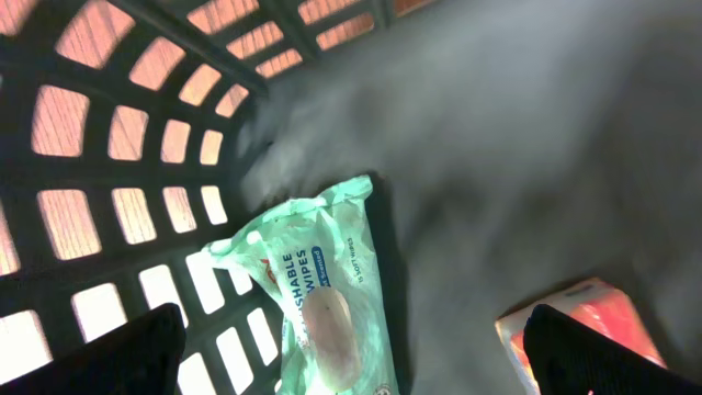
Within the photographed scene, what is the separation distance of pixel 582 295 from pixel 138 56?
20.3 cm

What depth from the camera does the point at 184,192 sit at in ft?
0.51

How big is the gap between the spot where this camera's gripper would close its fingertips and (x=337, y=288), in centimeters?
6.3

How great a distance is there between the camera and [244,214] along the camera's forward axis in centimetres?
19.1

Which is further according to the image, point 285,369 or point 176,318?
point 285,369

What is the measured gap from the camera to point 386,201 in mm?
184

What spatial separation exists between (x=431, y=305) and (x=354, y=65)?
0.417 feet

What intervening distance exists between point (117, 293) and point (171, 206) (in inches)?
1.67

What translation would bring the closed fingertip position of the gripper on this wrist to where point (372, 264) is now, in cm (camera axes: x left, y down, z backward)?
(-0.9, -0.2, -7.2)

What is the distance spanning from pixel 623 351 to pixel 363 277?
107 mm

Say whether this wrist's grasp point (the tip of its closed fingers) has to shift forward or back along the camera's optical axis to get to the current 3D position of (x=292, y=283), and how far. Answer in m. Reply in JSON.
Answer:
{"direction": "forward", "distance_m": 0.054}

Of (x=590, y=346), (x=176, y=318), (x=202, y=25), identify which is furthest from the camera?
(x=202, y=25)

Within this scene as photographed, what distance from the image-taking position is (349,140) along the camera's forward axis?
18.7 cm

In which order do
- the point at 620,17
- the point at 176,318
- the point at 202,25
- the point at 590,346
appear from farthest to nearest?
the point at 620,17 > the point at 202,25 > the point at 176,318 > the point at 590,346

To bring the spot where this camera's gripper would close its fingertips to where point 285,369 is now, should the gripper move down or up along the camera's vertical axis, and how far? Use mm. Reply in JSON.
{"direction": "down", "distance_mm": 47}

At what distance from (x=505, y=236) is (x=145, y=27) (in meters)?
0.17

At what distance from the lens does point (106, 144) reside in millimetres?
121

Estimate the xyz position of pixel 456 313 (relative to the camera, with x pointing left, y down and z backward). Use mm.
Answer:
(-52, 58, -179)

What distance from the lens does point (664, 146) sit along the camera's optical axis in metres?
0.16

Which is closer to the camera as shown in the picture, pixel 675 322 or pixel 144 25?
pixel 144 25

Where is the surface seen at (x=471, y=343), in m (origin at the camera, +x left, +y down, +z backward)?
(-0.058, 0.073, -0.178)

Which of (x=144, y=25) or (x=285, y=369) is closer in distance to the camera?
(x=144, y=25)

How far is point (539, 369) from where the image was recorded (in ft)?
0.29

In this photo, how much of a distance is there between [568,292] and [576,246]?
22 mm

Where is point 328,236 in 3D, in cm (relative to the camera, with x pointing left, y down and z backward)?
(1.2, 1.7, -16.1)

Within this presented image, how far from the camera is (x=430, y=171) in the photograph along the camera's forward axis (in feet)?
0.59

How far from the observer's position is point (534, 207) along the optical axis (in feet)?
0.57
